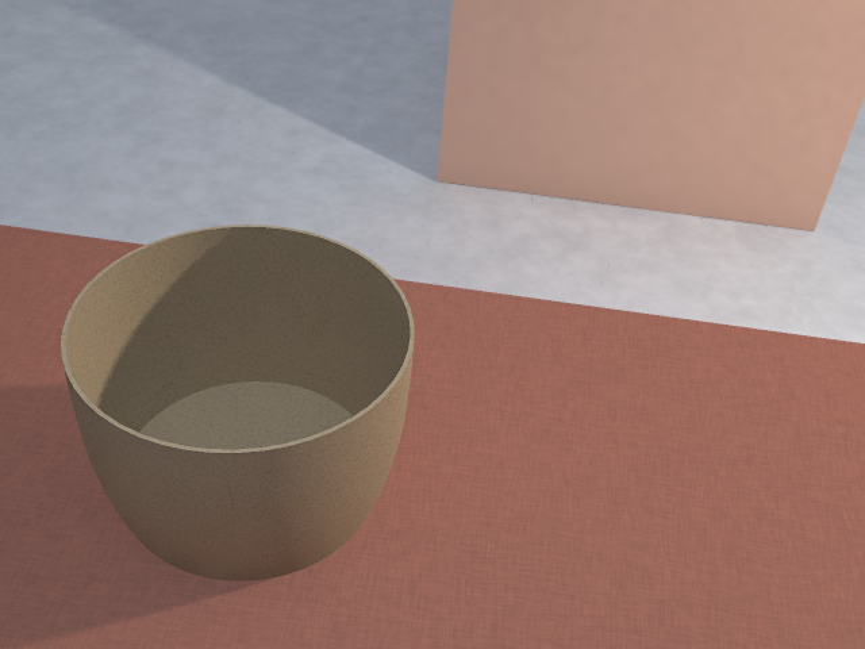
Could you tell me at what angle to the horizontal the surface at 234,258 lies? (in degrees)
89
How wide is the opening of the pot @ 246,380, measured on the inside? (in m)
0.205
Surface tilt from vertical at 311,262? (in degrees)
1
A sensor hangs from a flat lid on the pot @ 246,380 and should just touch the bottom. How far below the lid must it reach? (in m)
0.131
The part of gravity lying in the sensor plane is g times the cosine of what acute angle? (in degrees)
40
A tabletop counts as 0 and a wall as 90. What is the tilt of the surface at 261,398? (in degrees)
0
